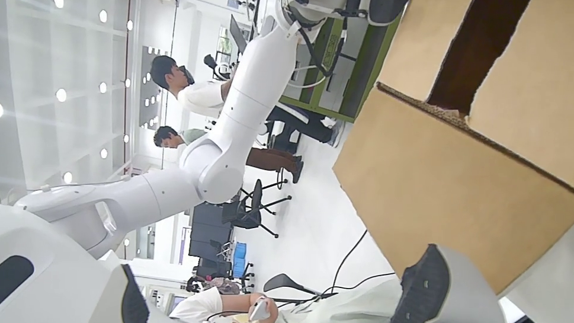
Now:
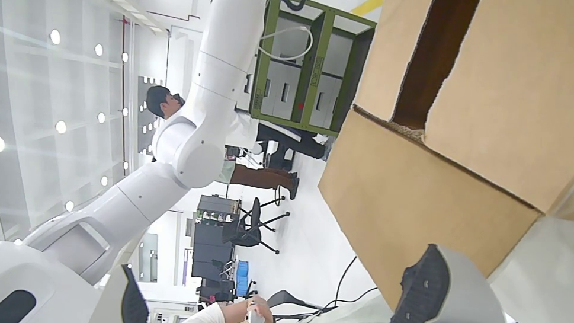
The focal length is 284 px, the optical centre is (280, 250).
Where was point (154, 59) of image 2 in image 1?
[160, 28]
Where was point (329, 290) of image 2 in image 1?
[327, 276]
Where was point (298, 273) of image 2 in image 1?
[297, 258]
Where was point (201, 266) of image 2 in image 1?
[198, 245]
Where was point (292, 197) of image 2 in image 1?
[295, 180]
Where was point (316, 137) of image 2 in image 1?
[324, 120]
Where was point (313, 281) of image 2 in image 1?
[311, 267]
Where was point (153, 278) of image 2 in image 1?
[150, 255]
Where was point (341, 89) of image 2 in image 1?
[354, 71]
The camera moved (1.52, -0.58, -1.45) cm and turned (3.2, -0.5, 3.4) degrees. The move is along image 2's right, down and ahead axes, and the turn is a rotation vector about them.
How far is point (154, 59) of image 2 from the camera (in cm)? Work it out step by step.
In image 1: (160, 28)
Lens distortion: too large to triangulate
Estimated depth ≈ 584.3 cm
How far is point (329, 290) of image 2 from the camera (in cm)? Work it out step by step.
In image 1: (327, 276)
Lens distortion: small
Corrected for the turn = (327, 276) rotated by (-3.2, 0.5, -3.4) degrees = (332, 289)
Parallax in x = 332 - 329 = 3 px, too small to triangulate
Estimated depth ≈ 215.0 cm
